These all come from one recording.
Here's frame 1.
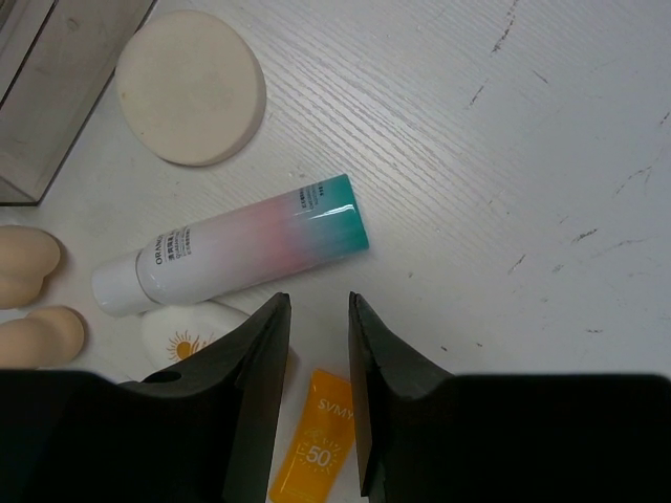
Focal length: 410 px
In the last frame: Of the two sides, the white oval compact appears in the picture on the left.
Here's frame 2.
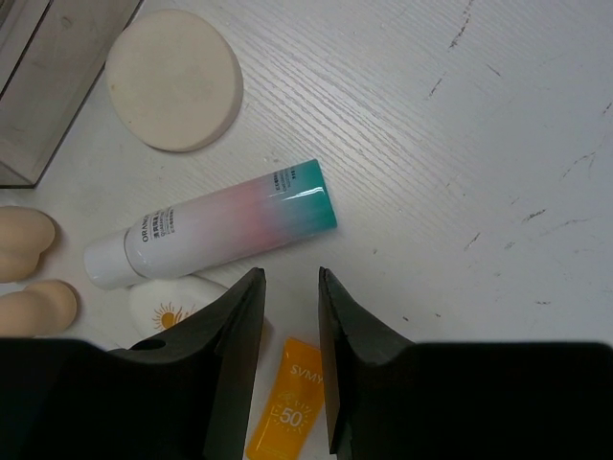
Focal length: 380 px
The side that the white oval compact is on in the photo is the left.
